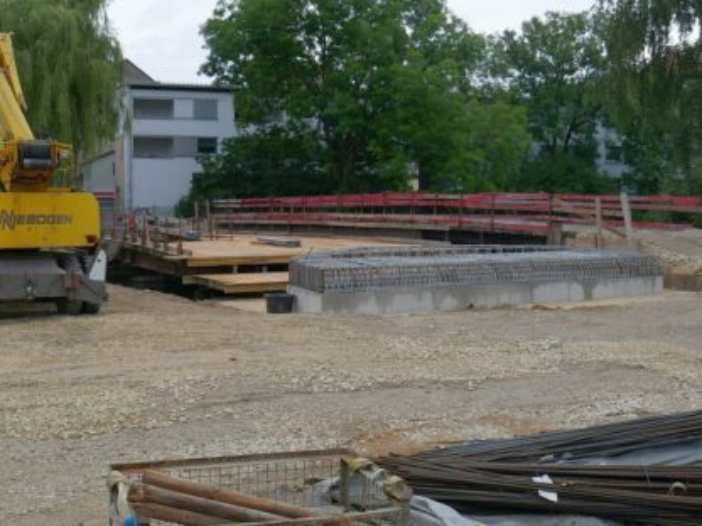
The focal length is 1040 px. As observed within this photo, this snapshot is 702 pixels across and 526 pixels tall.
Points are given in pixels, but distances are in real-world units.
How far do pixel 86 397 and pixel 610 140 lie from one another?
51.8 meters

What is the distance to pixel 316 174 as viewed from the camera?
45985mm

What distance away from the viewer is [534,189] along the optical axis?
175 ft

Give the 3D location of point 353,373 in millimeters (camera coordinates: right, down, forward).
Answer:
(28, 1122, 10654)

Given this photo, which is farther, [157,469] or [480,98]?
[480,98]

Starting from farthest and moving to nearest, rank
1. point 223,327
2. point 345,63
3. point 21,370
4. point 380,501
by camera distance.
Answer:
point 345,63, point 223,327, point 21,370, point 380,501

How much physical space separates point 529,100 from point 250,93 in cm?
1834

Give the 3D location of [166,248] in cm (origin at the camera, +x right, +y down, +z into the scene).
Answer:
(-407, -32, 2311)

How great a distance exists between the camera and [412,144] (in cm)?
4320

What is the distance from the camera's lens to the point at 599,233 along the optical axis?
888 inches

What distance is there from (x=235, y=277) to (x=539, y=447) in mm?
14643

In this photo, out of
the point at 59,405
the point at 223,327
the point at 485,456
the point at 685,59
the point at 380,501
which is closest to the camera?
the point at 380,501

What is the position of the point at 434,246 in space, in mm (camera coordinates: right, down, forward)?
(1852, -357, 23035)

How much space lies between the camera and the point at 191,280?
21.6 metres

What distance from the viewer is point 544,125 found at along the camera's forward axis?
5613 centimetres

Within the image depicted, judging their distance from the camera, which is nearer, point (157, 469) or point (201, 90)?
point (157, 469)

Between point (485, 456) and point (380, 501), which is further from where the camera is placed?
point (485, 456)

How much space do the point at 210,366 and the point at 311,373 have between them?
126 cm

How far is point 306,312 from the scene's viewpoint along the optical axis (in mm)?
16333

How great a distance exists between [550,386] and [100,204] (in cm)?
1035

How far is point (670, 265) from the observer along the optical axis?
21064 mm

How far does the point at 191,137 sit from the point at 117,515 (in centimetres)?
4929

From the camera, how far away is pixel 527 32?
56220mm
